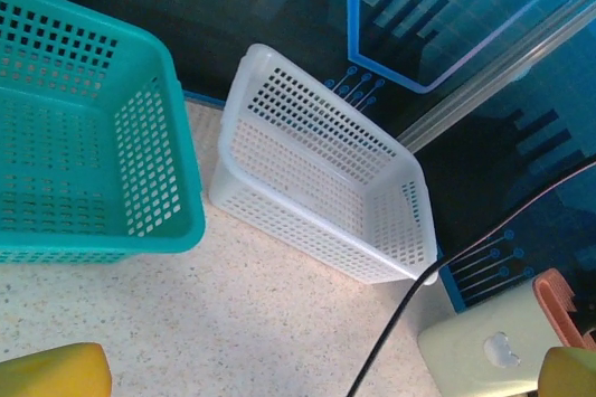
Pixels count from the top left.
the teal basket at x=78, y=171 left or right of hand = Left.
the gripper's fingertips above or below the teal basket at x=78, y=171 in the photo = Below.
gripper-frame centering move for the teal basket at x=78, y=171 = Left 25.1 cm, down 9.4 cm.
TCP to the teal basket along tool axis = 34.0 cm.
